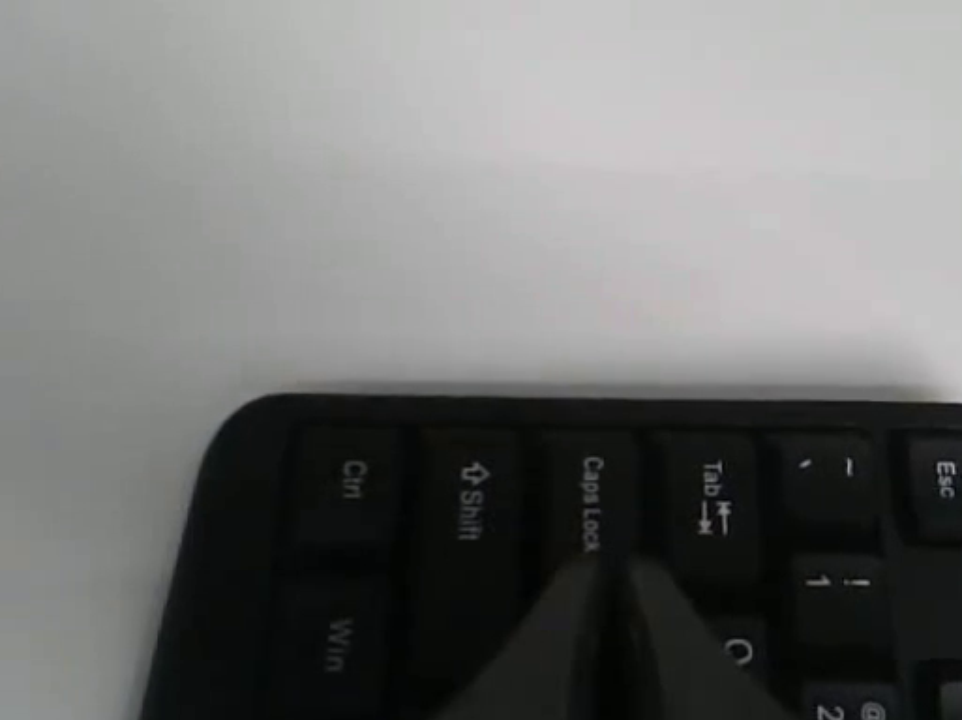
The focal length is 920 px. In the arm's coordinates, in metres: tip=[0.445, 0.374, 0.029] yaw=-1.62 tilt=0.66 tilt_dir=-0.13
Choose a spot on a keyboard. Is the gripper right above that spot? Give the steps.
Keyboard: pixel (865, 552)
Where the gripper would land: (588, 677)
Error right in the picture ≈ 0.042 m
Error up in the picture ≈ 0.019 m
Picture right, in the arm's axes = (cos(yaw), sin(yaw)) = (cos(-1.62), sin(-1.62)) = (-0.049, -0.999)
Picture up, in the arm's axes = (-sin(yaw), cos(yaw)) = (0.999, -0.049)
Move = error right · picture right + error up · picture up = 0.042 · (-0.049, -0.999) + 0.019 · (0.999, -0.049) = (0.017, -0.043) m
Target = tip + move = (0.445, 0.374) + (0.017, -0.043) = (0.462, 0.331) m
Distance to move = √(0.017² + (-0.043)²) = 0.046 m
Lined up (within 0.02 m)? 0.046 ≥ 0.02, so no
